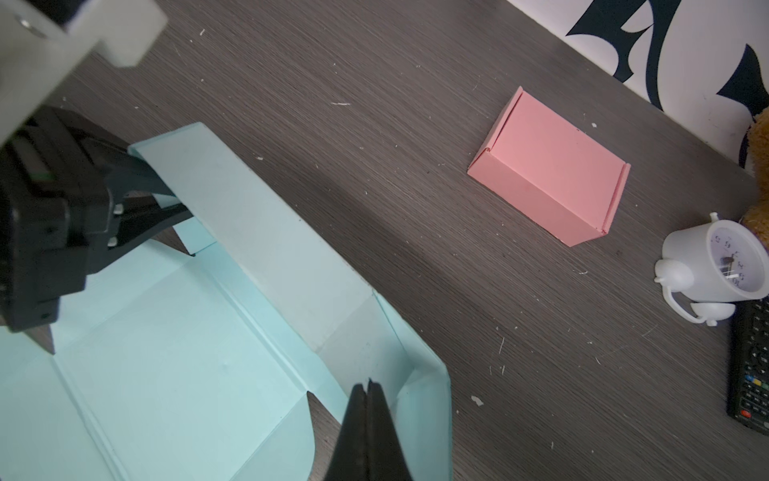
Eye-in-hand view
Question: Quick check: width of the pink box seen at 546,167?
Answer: ~10.8 centimeters.

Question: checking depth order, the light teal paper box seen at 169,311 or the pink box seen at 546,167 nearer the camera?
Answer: The light teal paper box.

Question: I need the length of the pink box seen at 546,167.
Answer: ~15.2 centimeters.

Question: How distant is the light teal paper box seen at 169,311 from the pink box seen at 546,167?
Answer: ~38.1 centimeters.

